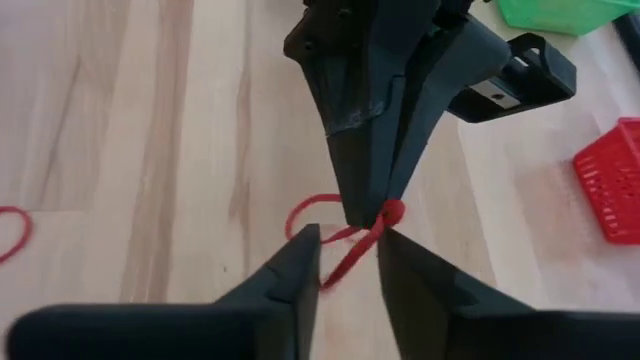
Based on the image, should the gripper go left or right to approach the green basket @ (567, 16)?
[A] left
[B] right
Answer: B
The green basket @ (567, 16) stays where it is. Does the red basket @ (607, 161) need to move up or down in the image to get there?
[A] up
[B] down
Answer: A
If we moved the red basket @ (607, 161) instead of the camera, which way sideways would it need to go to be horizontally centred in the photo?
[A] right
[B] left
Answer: B
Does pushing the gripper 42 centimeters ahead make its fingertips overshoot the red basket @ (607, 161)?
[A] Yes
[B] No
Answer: A
